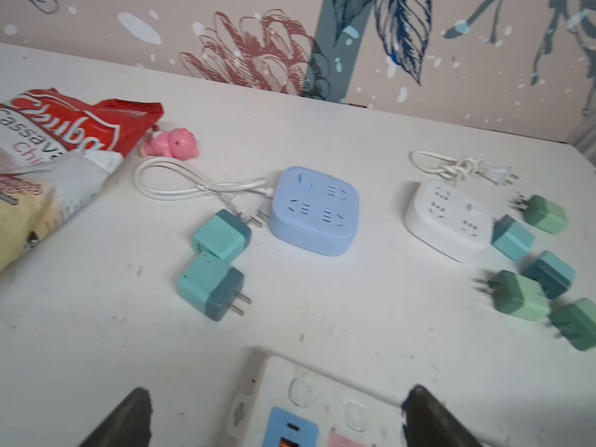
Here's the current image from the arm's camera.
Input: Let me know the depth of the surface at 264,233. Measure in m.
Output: about 0.354 m
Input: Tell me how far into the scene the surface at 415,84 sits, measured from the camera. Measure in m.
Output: about 0.630 m
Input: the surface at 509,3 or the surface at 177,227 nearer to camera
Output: the surface at 177,227
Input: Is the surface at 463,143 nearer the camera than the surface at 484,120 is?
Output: yes
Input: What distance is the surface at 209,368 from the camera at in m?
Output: about 0.252 m
